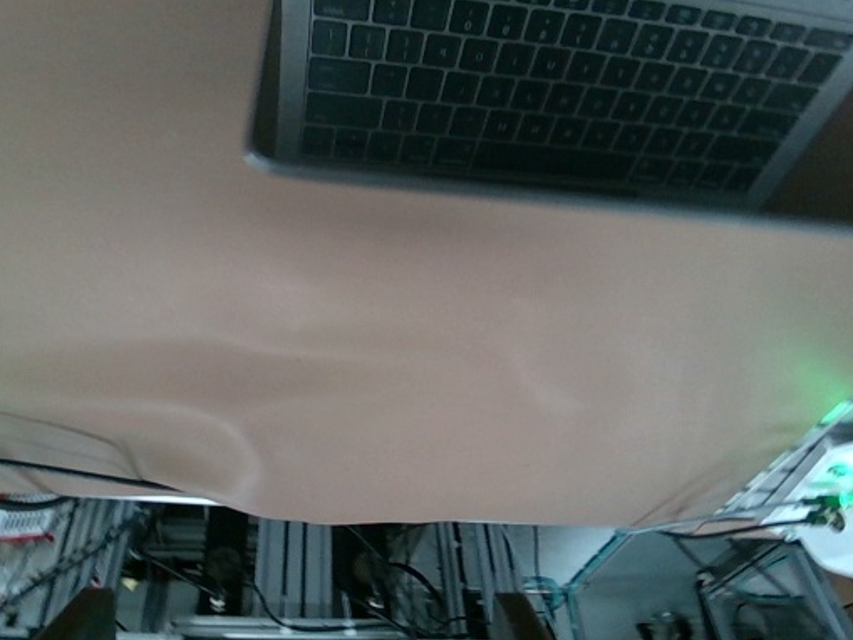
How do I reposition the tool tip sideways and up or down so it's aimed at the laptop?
right by 180 mm and up by 196 mm
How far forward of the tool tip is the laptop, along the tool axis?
195 mm
